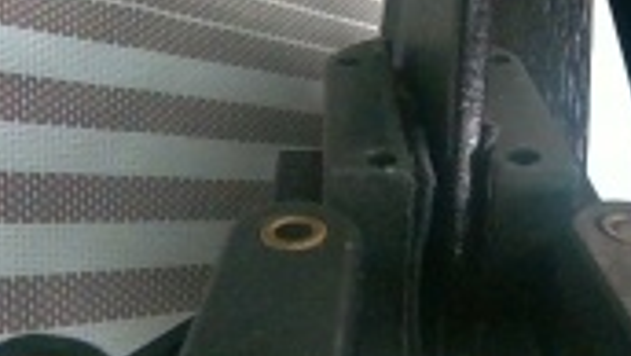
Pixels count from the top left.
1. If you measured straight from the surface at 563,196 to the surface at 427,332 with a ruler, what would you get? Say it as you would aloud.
Two centimetres.
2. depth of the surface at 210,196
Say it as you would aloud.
Twenty-two centimetres.
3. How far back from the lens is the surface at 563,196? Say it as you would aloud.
Eight centimetres.
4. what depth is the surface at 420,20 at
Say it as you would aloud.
Eleven centimetres.
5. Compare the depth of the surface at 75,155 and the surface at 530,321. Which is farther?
The surface at 75,155.
